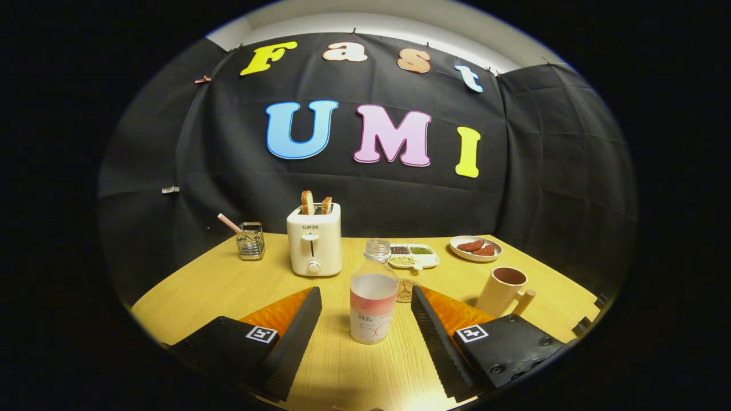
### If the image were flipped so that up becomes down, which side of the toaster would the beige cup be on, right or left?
Right

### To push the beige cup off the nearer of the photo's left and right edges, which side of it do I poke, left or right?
Left

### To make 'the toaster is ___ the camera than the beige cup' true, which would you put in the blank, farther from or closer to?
Farther from

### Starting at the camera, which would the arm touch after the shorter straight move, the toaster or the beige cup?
The beige cup

